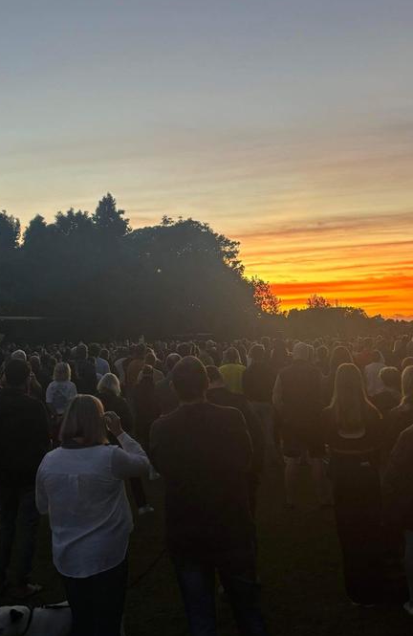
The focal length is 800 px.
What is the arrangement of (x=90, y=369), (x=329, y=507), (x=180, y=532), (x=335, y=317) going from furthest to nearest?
(x=335, y=317), (x=90, y=369), (x=329, y=507), (x=180, y=532)

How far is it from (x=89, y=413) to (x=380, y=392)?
428 centimetres

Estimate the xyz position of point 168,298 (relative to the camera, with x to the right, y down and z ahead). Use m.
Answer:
(-3.71, -1.87, 78.66)

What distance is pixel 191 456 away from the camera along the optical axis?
4.69 m

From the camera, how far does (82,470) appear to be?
15.8 ft

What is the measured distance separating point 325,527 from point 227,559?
513 centimetres

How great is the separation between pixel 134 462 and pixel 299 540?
4.61m

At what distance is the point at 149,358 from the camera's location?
51.8ft

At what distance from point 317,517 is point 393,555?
9.53 feet

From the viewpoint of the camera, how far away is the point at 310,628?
6.29 metres

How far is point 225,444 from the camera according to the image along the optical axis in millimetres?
4739

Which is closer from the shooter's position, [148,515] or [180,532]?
[180,532]

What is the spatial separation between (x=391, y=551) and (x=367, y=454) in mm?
964

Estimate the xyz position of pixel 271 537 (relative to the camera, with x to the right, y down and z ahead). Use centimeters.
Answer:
(75, 251, 910)

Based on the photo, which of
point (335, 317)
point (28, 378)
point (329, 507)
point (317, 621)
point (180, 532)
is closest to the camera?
point (180, 532)

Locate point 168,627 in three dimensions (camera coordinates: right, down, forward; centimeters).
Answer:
(-31, 254, 653)

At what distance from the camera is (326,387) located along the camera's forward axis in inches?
495

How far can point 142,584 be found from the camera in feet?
25.1

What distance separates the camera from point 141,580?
7.77 meters

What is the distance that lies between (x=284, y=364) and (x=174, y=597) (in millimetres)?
7577

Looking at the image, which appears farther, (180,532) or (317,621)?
(317,621)

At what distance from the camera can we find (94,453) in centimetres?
485
